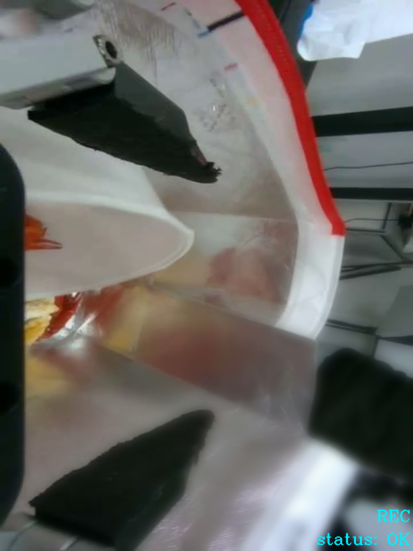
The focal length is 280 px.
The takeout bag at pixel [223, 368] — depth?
~28.0 cm
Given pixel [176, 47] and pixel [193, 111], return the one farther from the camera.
pixel [193, 111]
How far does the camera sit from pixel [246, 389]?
~26.8 cm
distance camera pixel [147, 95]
~7.9 cm
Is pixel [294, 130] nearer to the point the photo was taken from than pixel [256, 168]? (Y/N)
Y
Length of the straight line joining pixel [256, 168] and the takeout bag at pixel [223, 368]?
~18.7 cm
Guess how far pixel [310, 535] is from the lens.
~20.1 cm
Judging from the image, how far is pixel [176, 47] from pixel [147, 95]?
~10.5 cm
